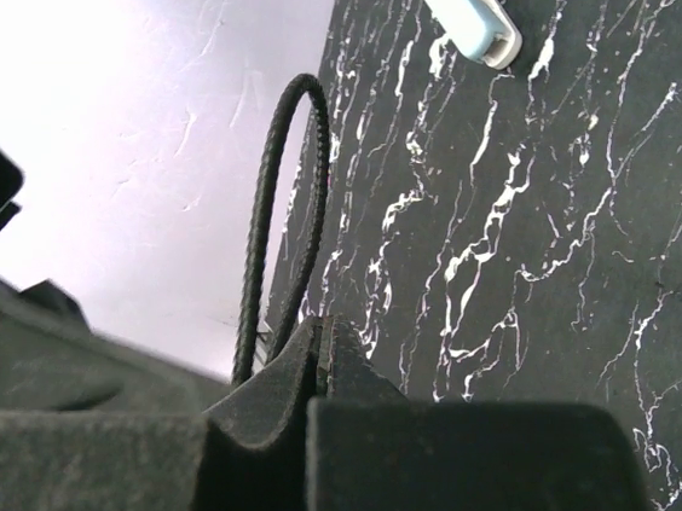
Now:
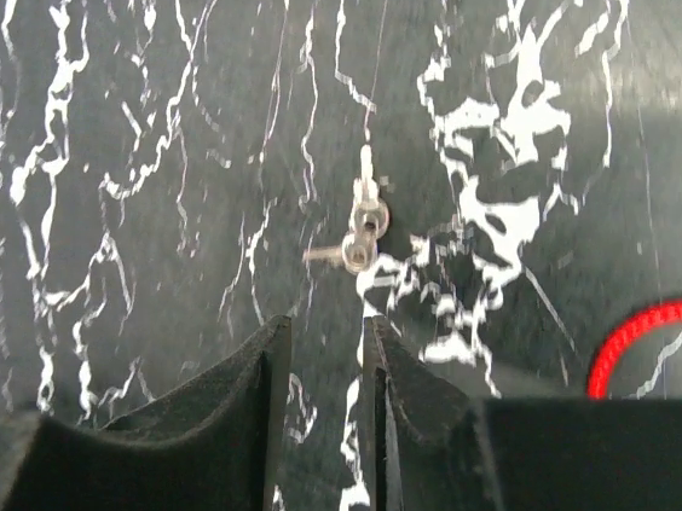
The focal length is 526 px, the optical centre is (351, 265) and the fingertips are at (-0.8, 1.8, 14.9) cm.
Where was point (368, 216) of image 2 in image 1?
out of view
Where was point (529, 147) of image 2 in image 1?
out of view
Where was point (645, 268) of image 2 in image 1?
out of view
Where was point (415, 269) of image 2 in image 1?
out of view
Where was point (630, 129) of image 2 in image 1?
out of view
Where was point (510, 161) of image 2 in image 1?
out of view
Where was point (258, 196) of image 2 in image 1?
[654, 287]
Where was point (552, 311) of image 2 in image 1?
out of view
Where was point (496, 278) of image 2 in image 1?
out of view
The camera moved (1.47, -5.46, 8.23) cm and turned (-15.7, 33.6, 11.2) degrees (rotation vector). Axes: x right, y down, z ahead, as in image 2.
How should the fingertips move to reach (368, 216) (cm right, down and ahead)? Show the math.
Match in image 1: out of view, so can't triangulate
Depth ≈ 19.8 cm
Right of the camera = (x − centre x) × depth ÷ focal length = (368 − 351) × 19.8 ÷ 526 = 0.6 cm
Down from the camera = (y − centre y) × depth ÷ focal length = (216 − 265) × 19.8 ÷ 526 = -1.8 cm
Offset = (right, down, depth) − fingertips = (0.6, -1.8, 19.8) − (-0.8, 1.8, 14.9) = (1.4, -3.6, 4.9) cm
Between the fingers? no
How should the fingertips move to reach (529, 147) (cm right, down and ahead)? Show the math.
Match in image 1: out of view, so can't triangulate
Depth ≈ 16.9 cm
Right of the camera = (x − centre x) × depth ÷ focal length = (529 − 351) × 16.9 ÷ 526 = 5.7 cm
Down from the camera = (y − centre y) × depth ÷ focal length = (147 − 265) × 16.9 ÷ 526 = -3.8 cm
Offset = (right, down, depth) − fingertips = (5.7, -3.8, 16.9) − (-0.8, 1.8, 14.9) = (6.5, -5.6, 2.0) cm
Between the fingers? no
